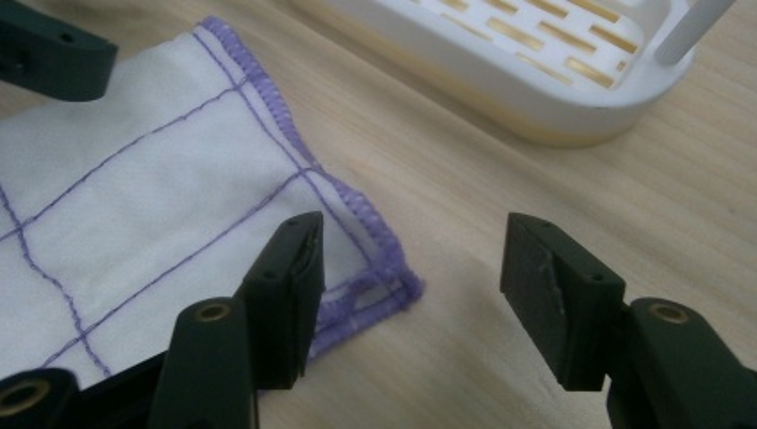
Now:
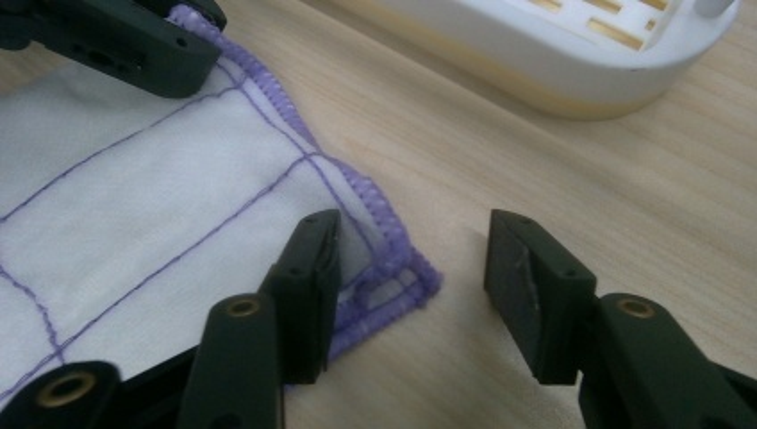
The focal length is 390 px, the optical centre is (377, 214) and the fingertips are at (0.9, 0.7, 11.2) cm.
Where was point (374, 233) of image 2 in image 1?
[369, 244]
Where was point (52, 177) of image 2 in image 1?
[73, 182]
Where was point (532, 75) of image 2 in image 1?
[513, 108]
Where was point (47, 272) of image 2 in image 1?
[72, 266]
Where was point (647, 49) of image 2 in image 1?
[615, 88]
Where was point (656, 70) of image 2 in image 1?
[619, 109]
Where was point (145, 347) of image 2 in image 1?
[159, 334]
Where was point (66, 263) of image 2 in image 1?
[90, 259]
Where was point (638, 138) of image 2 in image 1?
[607, 166]
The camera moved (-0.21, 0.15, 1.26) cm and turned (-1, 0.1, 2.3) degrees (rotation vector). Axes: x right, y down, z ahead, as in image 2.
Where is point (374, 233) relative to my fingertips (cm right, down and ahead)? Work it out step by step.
In image 1: (369, 244)
Lens distortion: small
Without the rotation = (369, 244) rotated by (1, -0.1, -2.3) degrees = (369, 237)
Shift in x = 369 - 374 = -5 px, too small to triangulate
Estimated depth ≈ 9.1 cm
Right of the camera = (x - centre x) * depth / focal length = (374 - 377) * 9.1 / 390 = -0.1 cm
Down from the camera = (y - centre y) * depth / focal length = (233 - 214) * 9.1 / 390 = 0.4 cm
From the fingertips = (right, down, depth) - fingertips = (-0.1, 0.4, 9.1) - (0.9, 0.7, 11.2) = (-1.0, -0.3, -2.1) cm
If I closed now, would that point be between the fingertips? yes
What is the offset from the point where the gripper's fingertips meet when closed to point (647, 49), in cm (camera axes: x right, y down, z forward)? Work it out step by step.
In image 1: (615, 88)
Lens distortion: small
Without the rotation = (615, 88) rotated by (1, -0.1, -2.3) degrees = (610, 71)
Shift in x = 610 - 647 = -37 px
Pixels from centre = 610 - 377 = 233 px
Depth = (focal length * move right - pixels from centre * move ahead) / shift = (390 * (-0.21) - 233 * 1.26) / (-37) = (-81.9 - 293.58) / (-37) = -375.48 / (-37) = 10.1 cm
Right of the camera = (x - centre x) * depth / focal length = (647 - 377) * 10.1 / 390 = 7.0 cm
Down from the camera = (y - centre y) * depth / focal length = (49 - 214) * 10.1 / 390 = -4.3 cm
From the fingertips = (right, down, depth) - fingertips = (7.0, -4.3, 10.1) - (0.9, 0.7, 11.2) = (6.1, -5.0, -1.1) cm
If I closed now, would that point be between the fingertips? no
